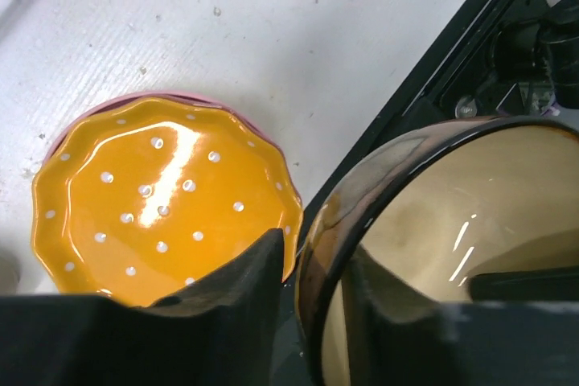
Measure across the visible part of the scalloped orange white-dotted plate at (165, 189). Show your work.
Actual size ≈ 18.4 cm
Opposite edges: (34, 222), (288, 174)
Size in pixels = √((288 − 34)² + (222 − 174)²) = 258 px
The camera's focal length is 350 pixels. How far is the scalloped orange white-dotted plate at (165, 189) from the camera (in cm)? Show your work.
Depth = focal length × actual size / size in pixels = 350 × 18.4 / 258 = 25.0 cm
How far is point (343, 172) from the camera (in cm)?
37.1
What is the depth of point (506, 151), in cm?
14.7
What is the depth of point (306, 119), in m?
0.34
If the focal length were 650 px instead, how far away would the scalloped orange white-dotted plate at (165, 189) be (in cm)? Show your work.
Depth = focal length × actual size / size in pixels = 650 × 18.4 / 258 = 46.4 cm
